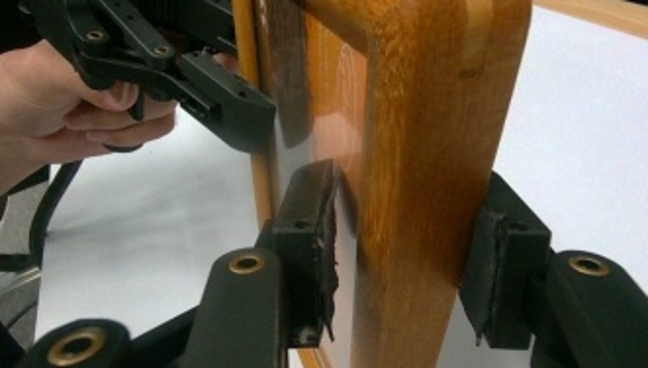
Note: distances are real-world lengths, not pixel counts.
| distance between the spot at column 639, row 253 and the spot at column 521, row 6 | 8.1 inches |
| camera-to-spot at column 102, row 275 distance | 11.7 inches |
| sensor-to-spot at column 639, row 253 distance | 8.1 inches |
